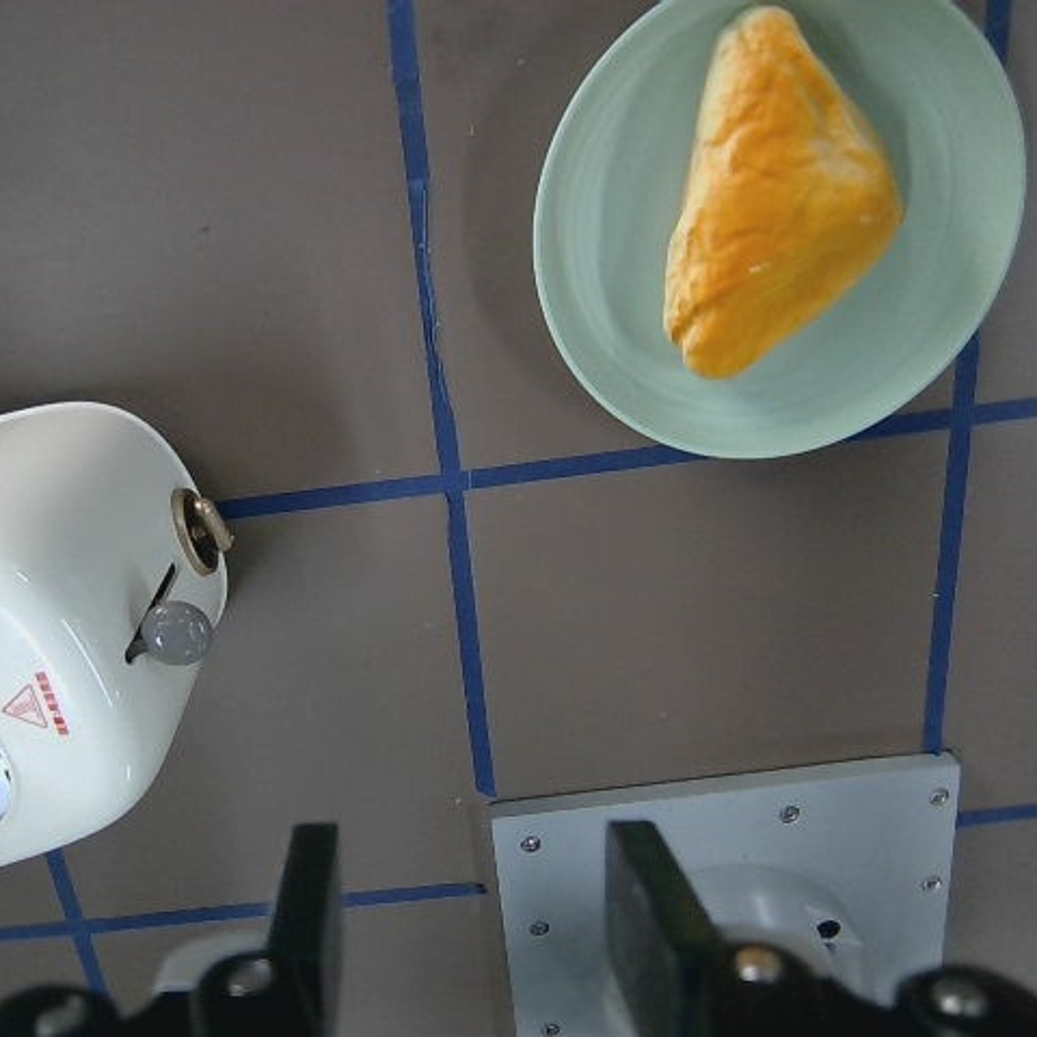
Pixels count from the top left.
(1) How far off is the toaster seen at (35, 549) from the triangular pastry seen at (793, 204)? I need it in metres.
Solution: I get 0.301 m.
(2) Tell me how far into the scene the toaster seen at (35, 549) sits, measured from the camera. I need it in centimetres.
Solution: Looks like 33.3 cm.
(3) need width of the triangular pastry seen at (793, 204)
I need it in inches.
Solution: I'd estimate 3.2 in.
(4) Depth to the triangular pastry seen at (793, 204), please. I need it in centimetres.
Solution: 37.4 cm or so.
